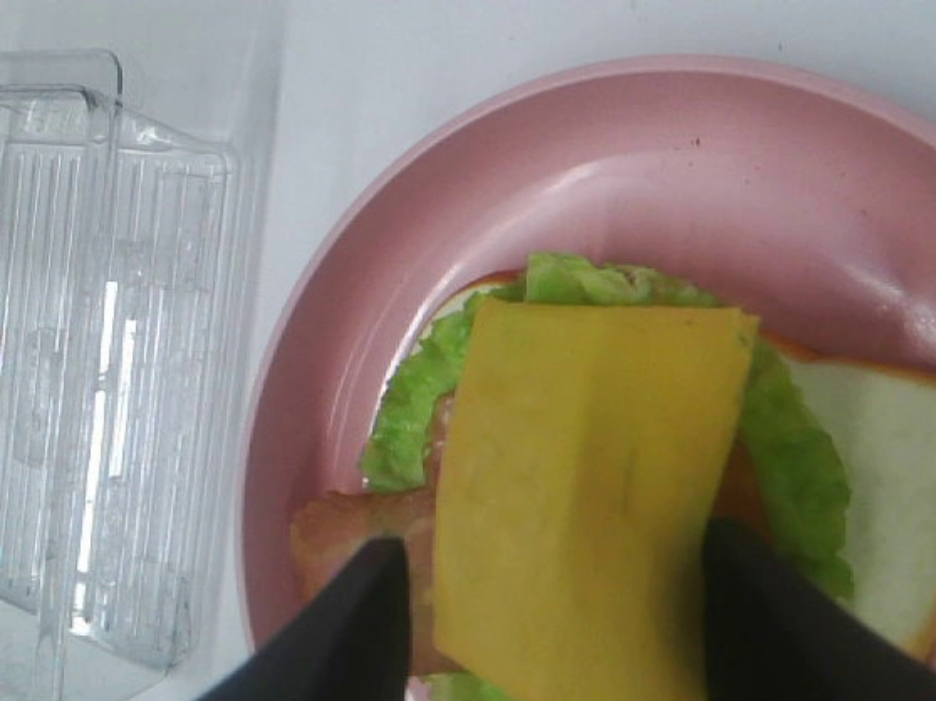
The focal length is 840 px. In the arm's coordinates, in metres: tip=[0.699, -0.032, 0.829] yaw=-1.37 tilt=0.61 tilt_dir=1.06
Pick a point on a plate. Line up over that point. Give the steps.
Plate: at (769, 183)
Spot straight below the gripper: (697, 514)
Gap right in the image ≈ 0.018 m
Gap up in the image ≈ 0.073 m
Image right, in the arm's axes = (cos(yaw), sin(yaw)) = (cos(-1.37), sin(-1.37)) = (0.199, -0.980)
Image up, in the arm's axes = (-sin(yaw), cos(yaw)) = (0.980, 0.199)
Move = gap right × image right + gap up × image up = 0.018 × (0.199, -0.980) + 0.073 × (0.980, 0.199) = (0.075, -0.003) m
Goal = tip + move = (0.699, -0.032) + (0.075, -0.003) = (0.774, -0.035) m
Length of the move = √(0.075² + (-0.003)²) = 0.075 m
Already lined up (within 0.02 m)? 0.075 ≥ 0.02, so no
